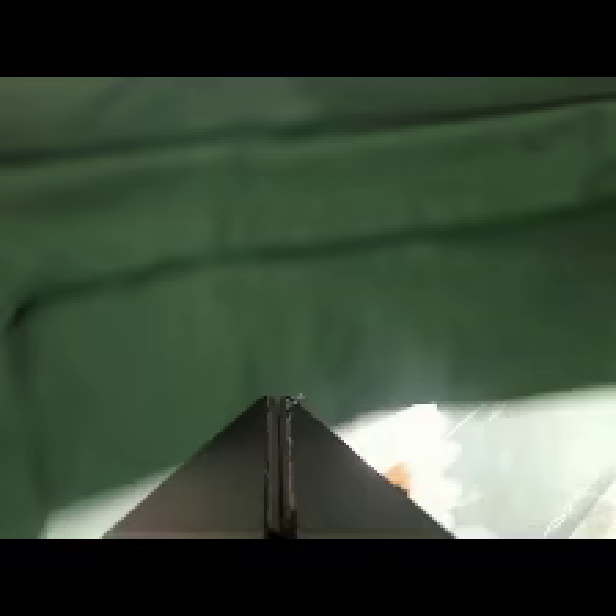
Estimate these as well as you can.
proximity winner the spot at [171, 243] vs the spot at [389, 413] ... the spot at [171, 243]
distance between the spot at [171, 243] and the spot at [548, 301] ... 24.3 cm
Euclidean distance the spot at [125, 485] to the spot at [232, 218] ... 12.2 cm
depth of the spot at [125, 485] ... 26.5 cm
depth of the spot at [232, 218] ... 29.4 cm
